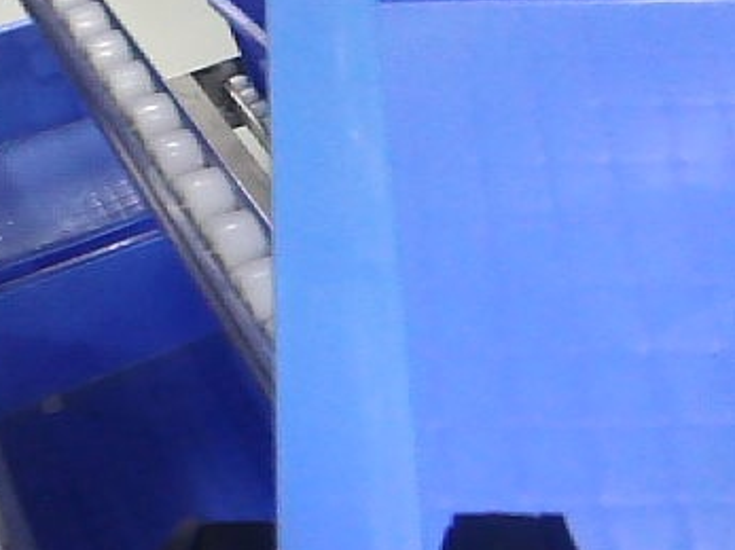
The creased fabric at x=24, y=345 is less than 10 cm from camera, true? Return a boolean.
No creased fabric in this image.
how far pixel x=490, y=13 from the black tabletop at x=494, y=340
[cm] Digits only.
Black tabletop not found.
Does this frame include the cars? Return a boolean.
False
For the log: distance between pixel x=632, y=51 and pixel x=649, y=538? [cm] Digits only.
16.1
